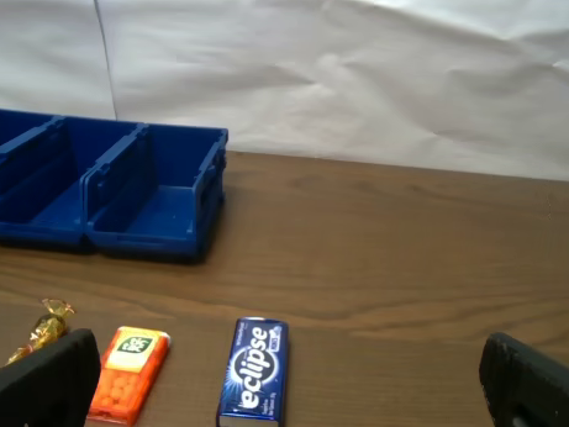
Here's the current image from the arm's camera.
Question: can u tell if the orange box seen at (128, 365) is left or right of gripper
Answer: left

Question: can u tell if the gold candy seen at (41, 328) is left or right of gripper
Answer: left

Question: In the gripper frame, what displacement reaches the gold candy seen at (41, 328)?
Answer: 18.4 cm to the left / 13.9 cm down / 13.6 cm forward

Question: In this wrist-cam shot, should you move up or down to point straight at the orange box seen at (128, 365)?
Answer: down

